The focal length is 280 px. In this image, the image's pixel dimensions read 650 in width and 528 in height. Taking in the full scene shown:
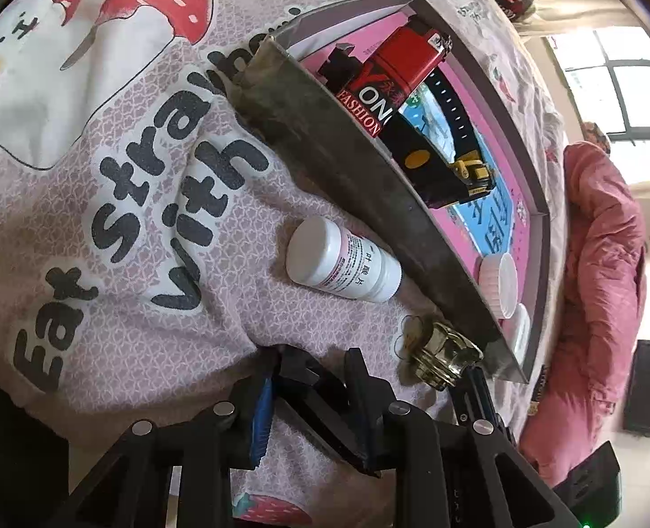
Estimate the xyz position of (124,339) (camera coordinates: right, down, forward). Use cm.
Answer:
(-6.7, 2.4, 7.2)

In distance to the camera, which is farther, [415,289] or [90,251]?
[415,289]

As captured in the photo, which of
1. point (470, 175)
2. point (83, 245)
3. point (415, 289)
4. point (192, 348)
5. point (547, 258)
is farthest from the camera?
point (547, 258)

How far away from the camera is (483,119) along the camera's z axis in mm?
227

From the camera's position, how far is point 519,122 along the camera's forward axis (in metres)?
0.326

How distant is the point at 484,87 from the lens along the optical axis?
0.205 meters

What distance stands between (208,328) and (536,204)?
0.382 meters

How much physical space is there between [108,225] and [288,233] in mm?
67

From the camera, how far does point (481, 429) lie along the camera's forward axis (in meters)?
0.061

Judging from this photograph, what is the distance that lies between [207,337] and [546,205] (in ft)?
1.280

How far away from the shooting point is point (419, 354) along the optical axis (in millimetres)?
155

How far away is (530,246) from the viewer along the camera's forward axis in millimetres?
270

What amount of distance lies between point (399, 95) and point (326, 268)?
0.076m

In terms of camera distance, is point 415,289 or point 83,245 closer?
point 83,245

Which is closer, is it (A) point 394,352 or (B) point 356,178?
(B) point 356,178

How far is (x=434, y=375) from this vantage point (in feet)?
0.479

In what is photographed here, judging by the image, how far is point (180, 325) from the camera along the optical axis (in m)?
0.083

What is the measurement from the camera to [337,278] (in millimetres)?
103

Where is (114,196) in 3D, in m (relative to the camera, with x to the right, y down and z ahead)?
(-0.065, -0.023, 0.067)

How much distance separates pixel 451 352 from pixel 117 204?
0.173m

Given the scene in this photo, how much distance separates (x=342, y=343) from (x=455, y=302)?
0.068 m

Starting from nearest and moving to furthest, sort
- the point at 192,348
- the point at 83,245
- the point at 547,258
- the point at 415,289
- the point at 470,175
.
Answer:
the point at 83,245
the point at 192,348
the point at 470,175
the point at 415,289
the point at 547,258

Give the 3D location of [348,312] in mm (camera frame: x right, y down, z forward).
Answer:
(11, 23, 130)
